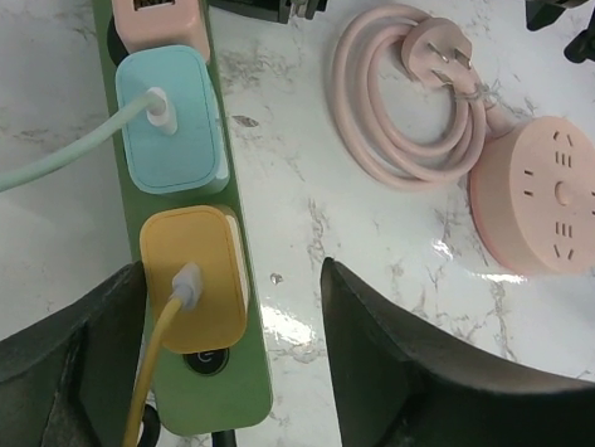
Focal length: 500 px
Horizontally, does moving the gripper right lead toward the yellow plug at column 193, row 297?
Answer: no
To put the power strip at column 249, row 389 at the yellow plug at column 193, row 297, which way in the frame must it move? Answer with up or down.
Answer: up
